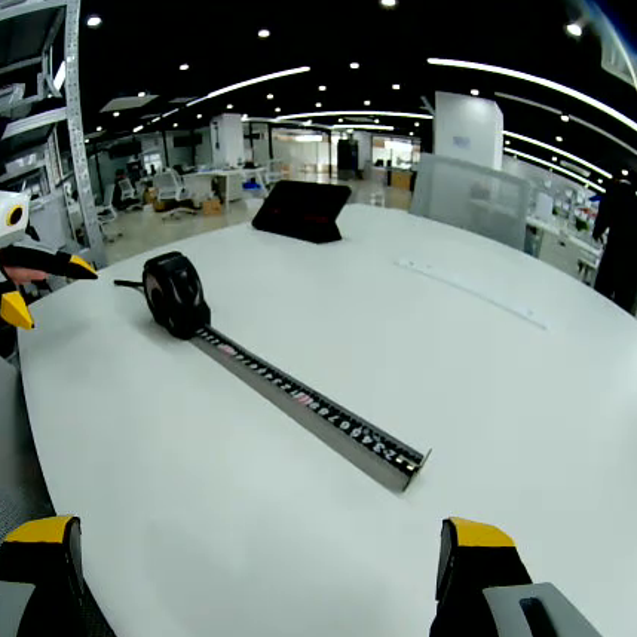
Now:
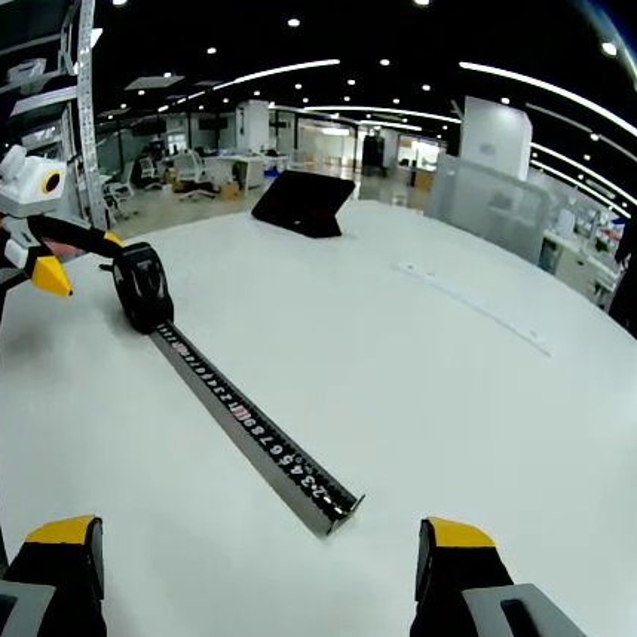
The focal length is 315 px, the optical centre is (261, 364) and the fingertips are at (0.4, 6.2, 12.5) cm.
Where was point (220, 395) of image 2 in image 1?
[280, 386]
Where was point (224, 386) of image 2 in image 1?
[281, 378]
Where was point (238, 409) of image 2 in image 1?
[300, 395]
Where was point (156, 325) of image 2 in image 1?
[195, 330]
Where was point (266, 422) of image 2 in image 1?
[329, 403]
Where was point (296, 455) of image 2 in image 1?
[362, 427]
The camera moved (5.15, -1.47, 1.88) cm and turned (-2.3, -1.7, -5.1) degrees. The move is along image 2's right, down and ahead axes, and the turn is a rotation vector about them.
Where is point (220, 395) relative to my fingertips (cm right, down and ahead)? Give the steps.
Match in image 1: (280, 386)
Lens distortion: small
With the camera's turn undone = (280, 386) rotated by (2.3, 1.7, 5.1) degrees = (288, 375)
Disparity in x = 288 - 220 = 68 px
Pixels from centre = 288 - 261 = 27 px
Depth = (focal length · move right - pixels from centre · move ahead) / disparity = (315 · 5.15 - 27 · 1.88) / 68 = (1622.25 - 50.76) / 68 = 1571.49 / 68 = 23.1 cm
Right of the camera = (x - centre x) · depth / focal length = (220 - 261) · 23.1 / 315 = -3.0 cm
Down from the camera = (y - centre y) · depth / focal length = (395 - 364) · 23.1 / 315 = 2.3 cm
From the fingertips = (right, down, depth) - fingertips = (-3.0, 2.3, 23.1) - (0.4, 6.2, 12.5) = (-3.4, -3.9, 10.6) cm
Would closing now pinch that exact spot? no
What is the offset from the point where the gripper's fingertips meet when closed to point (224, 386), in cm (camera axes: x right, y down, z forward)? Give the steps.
Match in image 1: (281, 378)
Lens distortion: small
With the camera's turn undone = (281, 378) rotated by (2.3, 1.7, 5.1) degrees = (290, 368)
Disparity in x = 290 - 224 = 66 px
Pixels from centre = 290 - 261 = 29 px
Depth = (focal length · move right - pixels from centre · move ahead) / disparity = (315 · 5.15 - 29 · 1.88) / 66 = (1622.25 - 54.52) / 66 = 1567.73 / 66 = 23.8 cm
Right of the camera = (x - centre x) · depth / focal length = (224 - 261) · 23.8 / 315 = -2.8 cm
Down from the camera = (y - centre y) · depth / focal length = (386 - 364) · 23.8 / 315 = 1.7 cm
From the fingertips = (right, down, depth) - fingertips = (-2.8, 1.7, 23.8) - (0.4, 6.2, 12.5) = (-3.2, -4.5, 11.3) cm
Would closing now pinch that exact spot? no
